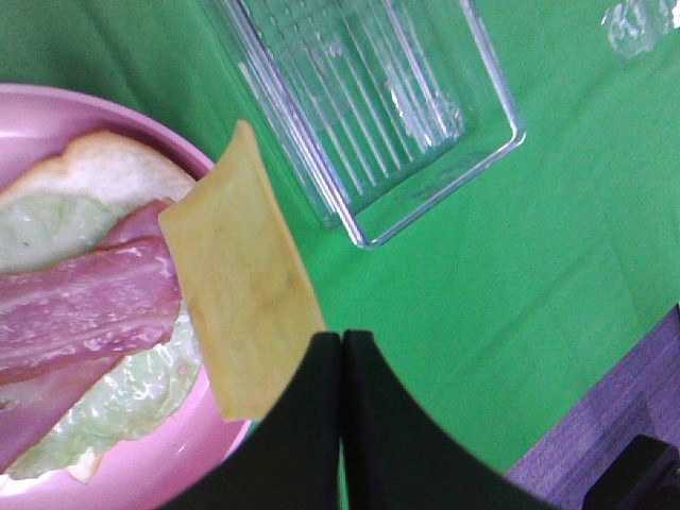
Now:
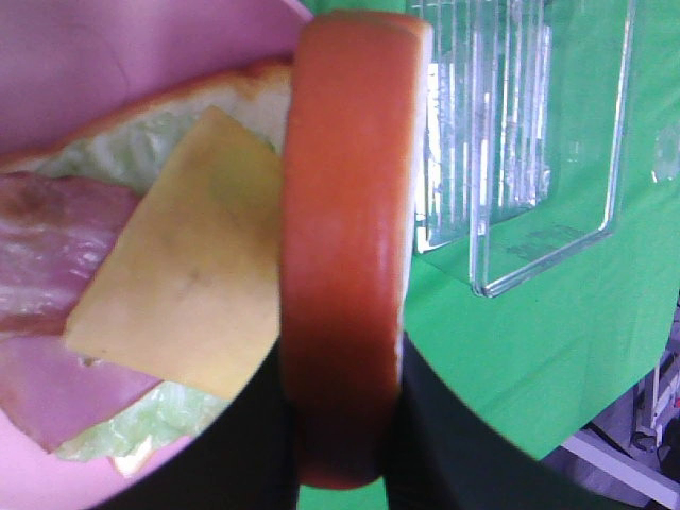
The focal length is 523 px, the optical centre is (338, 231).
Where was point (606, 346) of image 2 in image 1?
[641, 243]
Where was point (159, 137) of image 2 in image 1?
out of view
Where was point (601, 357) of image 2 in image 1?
[640, 255]
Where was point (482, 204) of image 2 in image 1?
[334, 170]
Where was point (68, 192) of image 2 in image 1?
out of view
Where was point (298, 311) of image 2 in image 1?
moved
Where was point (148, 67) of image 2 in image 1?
out of view
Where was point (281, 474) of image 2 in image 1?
on the gripper
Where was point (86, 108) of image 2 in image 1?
out of view
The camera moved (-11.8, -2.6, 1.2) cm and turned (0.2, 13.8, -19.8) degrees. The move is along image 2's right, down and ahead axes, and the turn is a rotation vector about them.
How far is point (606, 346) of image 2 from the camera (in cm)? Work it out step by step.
Same point in image 1: (641, 243)
Lens distortion: small
With the camera's turn undone = (641, 243) rotated by (-0.2, -13.8, 19.8) degrees = (474, 315)
Shift in x = 474 - 606 = -132 px
Pixels from centre = 474 - 338 = 136 px
Depth = (focal length * move right - pixels from centre * move ahead) / shift = (523 * (-11.8) - 136 * 1.2) / (-132) = (-6171.4 - 163.2) / (-132) = -6334.6 / (-132) = 48.0 cm
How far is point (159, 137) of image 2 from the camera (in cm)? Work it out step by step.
Same point in image 1: out of view, so can't triangulate
Estimated depth: about 15.4 cm
